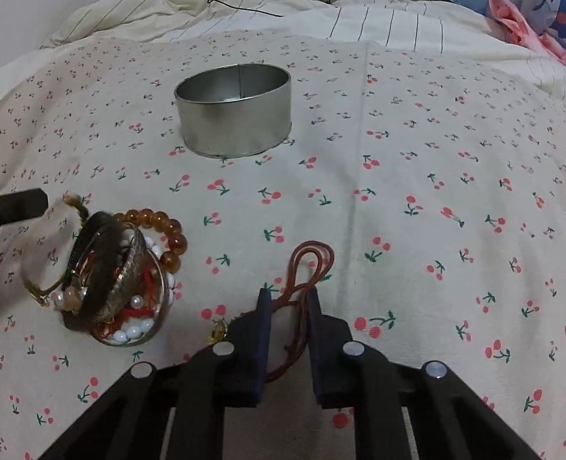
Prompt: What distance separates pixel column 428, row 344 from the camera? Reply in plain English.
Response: From the viewpoint of this photo, pixel column 428, row 344 is 10.1 cm away.

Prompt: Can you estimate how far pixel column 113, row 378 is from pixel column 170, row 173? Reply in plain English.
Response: A straight line from pixel column 170, row 173 to pixel column 113, row 378 would be 14.7 cm long.

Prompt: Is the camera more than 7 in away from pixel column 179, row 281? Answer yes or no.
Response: no

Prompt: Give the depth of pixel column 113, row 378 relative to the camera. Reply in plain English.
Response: From where the picture was taken, pixel column 113, row 378 is about 10.5 cm away.

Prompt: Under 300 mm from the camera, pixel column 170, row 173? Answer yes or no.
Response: yes

